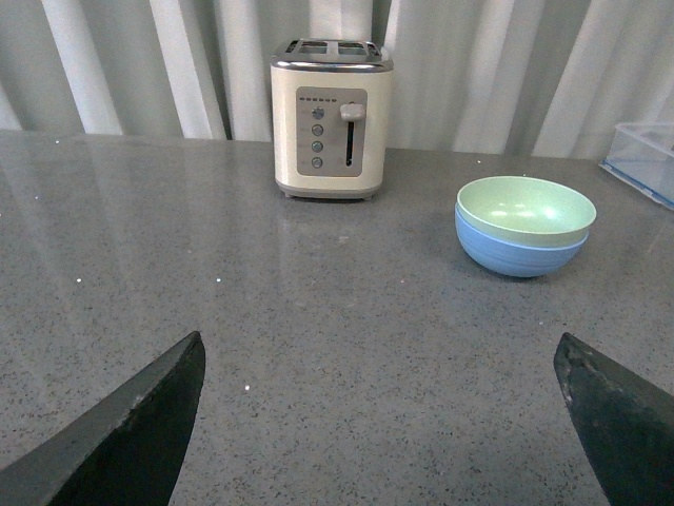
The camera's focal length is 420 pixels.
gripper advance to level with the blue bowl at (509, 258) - 11.1 in.
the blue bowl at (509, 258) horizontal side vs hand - Right.
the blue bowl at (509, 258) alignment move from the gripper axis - 6.4 in right, then 5.4 in down.
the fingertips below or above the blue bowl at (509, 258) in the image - Below.
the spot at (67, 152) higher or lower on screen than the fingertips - Higher.
